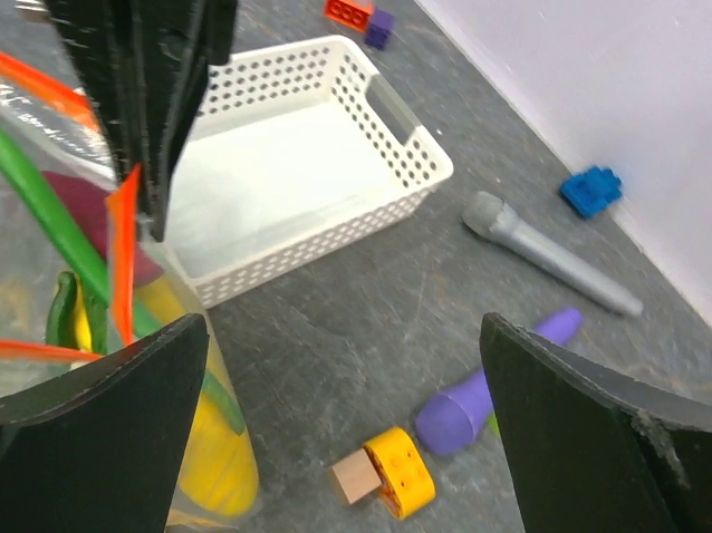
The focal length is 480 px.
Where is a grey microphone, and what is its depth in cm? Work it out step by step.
Pixel: (490, 215)
Endpoints: (469, 202), (627, 314)
Size in pixels = sqrt((627 - 469)^2 + (314 - 202)^2) = 194 px
Actual size ≈ 22.7 cm
Distance from the camera = focal length * actual size / size in pixels = 480 * 22.7 / 194 = 56.2 cm
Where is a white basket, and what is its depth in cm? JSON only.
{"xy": [313, 162], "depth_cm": 53.7}
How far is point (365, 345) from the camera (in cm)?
45.6
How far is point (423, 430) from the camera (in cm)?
40.8
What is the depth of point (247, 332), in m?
0.428
